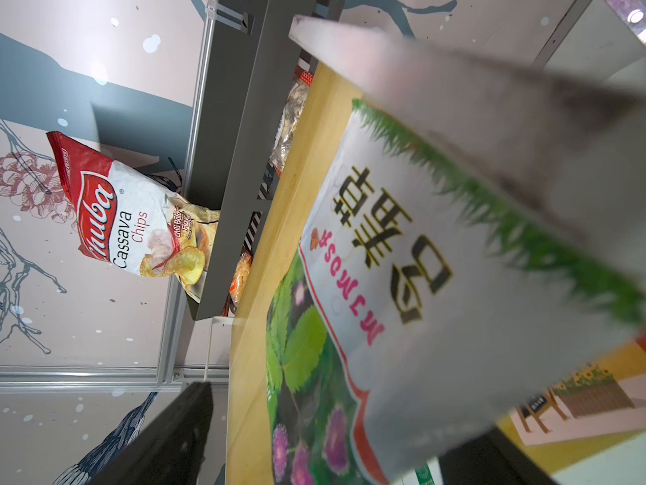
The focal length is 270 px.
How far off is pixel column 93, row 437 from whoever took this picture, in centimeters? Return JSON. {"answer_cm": 57.3}
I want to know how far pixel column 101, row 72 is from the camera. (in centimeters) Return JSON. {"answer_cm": 33.5}
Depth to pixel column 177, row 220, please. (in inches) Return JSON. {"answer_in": 13.5}
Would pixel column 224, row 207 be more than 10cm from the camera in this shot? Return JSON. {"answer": true}
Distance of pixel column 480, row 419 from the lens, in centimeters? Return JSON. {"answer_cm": 6.1}
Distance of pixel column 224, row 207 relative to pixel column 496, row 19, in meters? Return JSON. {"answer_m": 0.461}
